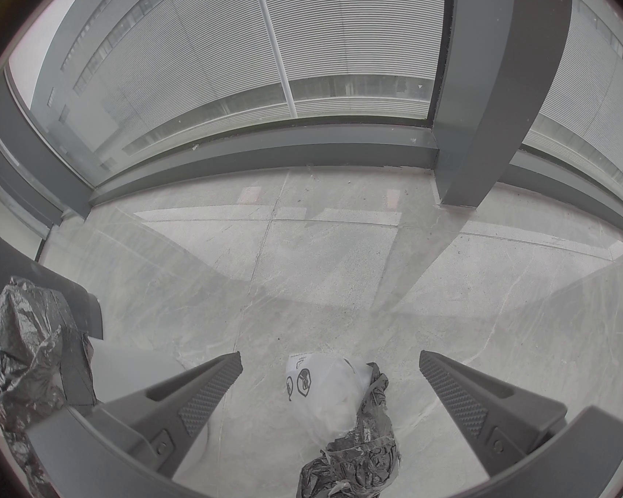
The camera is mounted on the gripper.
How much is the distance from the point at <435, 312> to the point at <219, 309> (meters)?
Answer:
0.282 meters.
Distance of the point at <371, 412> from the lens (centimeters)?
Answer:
10.9 centimeters.
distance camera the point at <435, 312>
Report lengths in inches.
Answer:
7.4 inches.
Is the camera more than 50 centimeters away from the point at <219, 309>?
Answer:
No.
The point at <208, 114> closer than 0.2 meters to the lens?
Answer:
No.
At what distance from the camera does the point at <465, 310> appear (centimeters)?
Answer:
17.9 centimeters.
